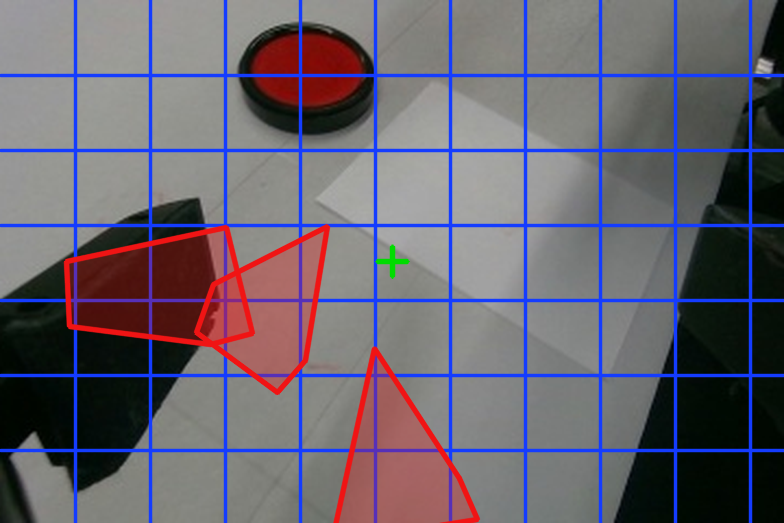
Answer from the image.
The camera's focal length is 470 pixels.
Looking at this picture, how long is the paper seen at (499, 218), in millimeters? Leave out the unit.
147
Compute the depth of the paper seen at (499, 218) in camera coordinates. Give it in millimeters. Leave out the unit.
225
